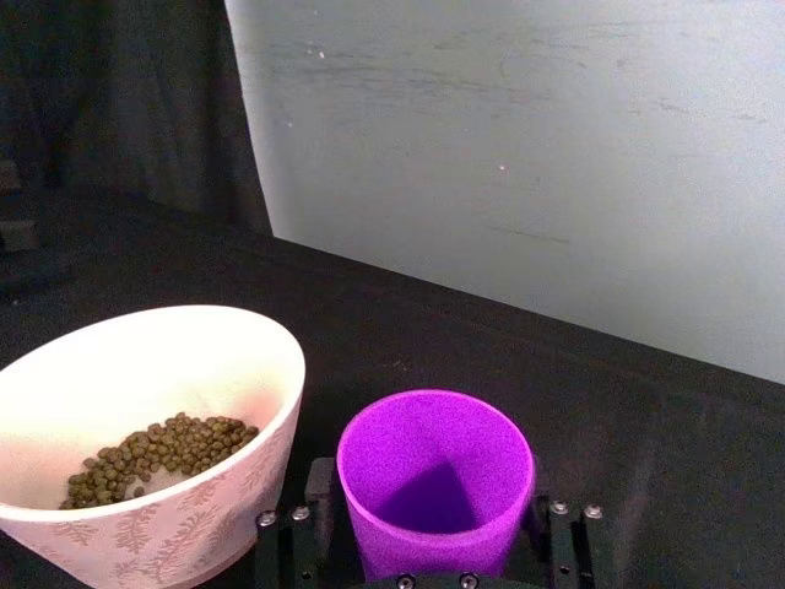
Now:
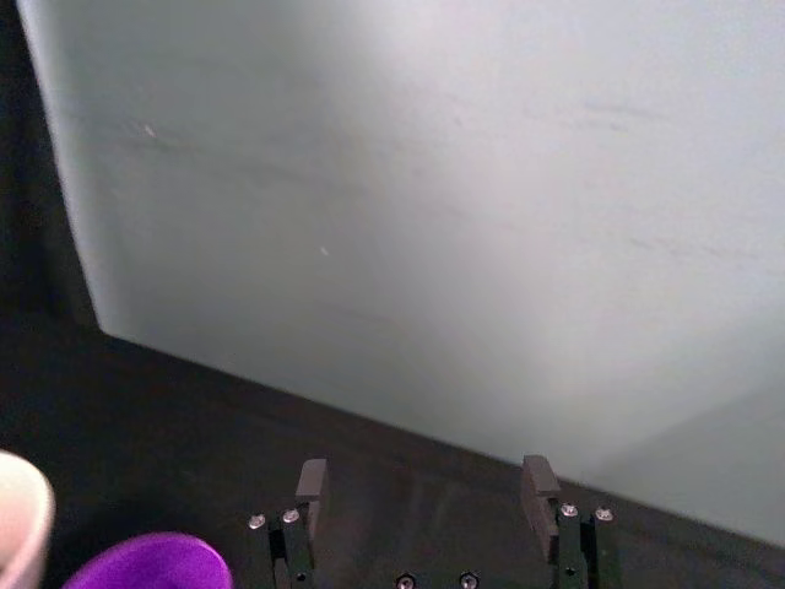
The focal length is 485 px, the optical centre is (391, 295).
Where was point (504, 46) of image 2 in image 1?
out of view
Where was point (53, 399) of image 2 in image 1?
[260, 292]
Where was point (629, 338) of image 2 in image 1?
out of view
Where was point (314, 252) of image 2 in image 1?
[490, 169]
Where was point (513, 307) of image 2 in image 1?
[737, 221]
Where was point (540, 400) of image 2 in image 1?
[764, 336]
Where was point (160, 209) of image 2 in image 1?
[331, 136]
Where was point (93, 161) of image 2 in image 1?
[270, 94]
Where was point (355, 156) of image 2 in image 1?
[542, 53]
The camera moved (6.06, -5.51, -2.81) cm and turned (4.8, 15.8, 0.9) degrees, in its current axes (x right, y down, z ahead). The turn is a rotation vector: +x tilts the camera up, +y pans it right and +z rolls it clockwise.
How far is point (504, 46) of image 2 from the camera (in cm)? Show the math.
Same point in image 1: out of view, so can't triangulate
Estimated depth ≈ 56.1 cm
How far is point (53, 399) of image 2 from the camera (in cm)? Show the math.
Same point in image 1: (260, 292)
Lens distortion: small
Without the rotation = (260, 292) rotated by (-4.8, -15.8, -0.9) degrees = (100, 339)
Parallax in y = 339 − 399 = -60 px
Pixels from centre = 339 − 295 = 44 px
Depth = (focal length × move down − pixels from centre × move ahead) ÷ parallax = (485 × (-5.51) − 44 × (-2.81)) ÷ (-60) = (-2672.35 − (-123.64)) ÷ (-60) = -2548.71 ÷ (-60) = 42.5 cm
